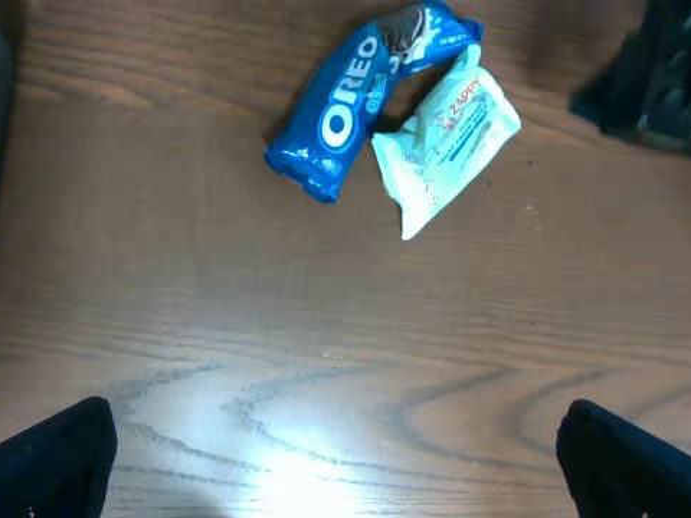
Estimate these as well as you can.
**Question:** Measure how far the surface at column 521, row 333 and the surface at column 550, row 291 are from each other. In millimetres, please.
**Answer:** 42 mm

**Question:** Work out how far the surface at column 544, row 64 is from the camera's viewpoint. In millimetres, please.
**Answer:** 382 mm

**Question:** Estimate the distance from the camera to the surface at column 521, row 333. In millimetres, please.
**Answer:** 376 mm

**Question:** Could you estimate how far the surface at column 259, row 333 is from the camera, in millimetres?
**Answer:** 343 mm

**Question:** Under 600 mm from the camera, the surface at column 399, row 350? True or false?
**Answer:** true

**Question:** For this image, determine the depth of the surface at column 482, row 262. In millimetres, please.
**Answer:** 371 mm

